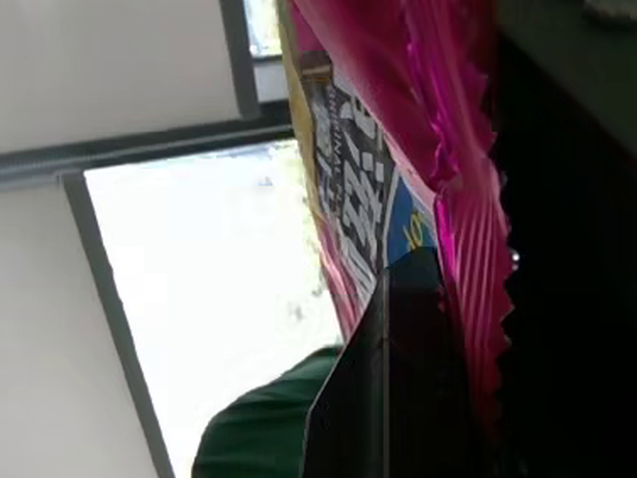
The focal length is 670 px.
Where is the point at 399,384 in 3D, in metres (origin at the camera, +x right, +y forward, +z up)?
(0.008, 0.064, -0.014)

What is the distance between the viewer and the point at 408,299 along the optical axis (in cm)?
7.4

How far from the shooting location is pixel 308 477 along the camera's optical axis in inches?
2.46

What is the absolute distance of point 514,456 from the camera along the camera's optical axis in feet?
0.20

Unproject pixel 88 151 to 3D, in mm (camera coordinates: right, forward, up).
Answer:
(-333, 1004, 129)

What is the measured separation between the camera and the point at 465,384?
6.6cm

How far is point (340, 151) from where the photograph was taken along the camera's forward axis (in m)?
0.15

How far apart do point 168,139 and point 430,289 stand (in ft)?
3.21

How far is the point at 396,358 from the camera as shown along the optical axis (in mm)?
66

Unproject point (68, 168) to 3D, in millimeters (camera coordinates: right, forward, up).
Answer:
(-360, 1002, 104)

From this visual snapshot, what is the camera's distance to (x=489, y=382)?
64 millimetres

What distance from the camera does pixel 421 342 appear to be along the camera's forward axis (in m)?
0.07

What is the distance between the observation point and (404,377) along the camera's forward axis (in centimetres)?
6.5
